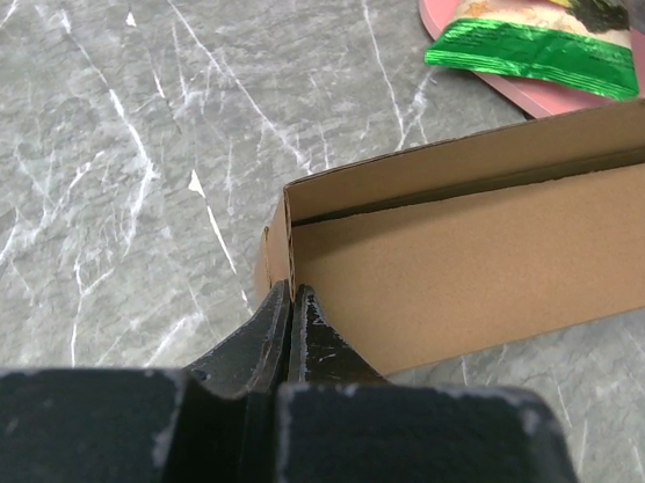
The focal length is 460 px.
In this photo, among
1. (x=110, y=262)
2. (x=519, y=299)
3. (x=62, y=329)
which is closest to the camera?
(x=519, y=299)

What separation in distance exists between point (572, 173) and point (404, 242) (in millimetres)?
81

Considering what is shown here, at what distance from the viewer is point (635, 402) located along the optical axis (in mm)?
361

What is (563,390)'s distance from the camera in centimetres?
35.7

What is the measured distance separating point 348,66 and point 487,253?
1.064ft

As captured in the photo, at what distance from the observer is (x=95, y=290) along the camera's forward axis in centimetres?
33.6

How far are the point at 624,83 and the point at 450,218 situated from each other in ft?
1.027

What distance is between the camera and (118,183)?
37.1 centimetres

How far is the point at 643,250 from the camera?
191 mm

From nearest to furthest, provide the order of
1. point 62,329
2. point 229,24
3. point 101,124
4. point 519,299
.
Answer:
point 519,299, point 62,329, point 101,124, point 229,24

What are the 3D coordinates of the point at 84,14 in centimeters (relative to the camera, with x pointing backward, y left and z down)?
(-43.3, 23.2, -22.2)

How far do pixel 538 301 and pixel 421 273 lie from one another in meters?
0.047

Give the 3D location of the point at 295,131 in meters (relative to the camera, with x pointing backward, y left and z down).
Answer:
(-0.415, 0.025, -0.101)

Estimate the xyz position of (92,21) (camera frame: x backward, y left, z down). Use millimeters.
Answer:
(-431, 223, -213)

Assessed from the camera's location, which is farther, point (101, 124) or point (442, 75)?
point (442, 75)

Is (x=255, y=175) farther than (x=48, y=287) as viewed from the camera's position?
Yes

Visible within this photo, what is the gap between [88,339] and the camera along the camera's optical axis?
12.67 inches

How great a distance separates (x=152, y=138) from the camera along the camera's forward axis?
392 mm

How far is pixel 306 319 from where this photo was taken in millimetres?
108

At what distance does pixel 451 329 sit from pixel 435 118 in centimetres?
31.3

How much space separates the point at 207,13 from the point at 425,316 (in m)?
0.412

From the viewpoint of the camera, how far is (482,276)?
0.184 metres
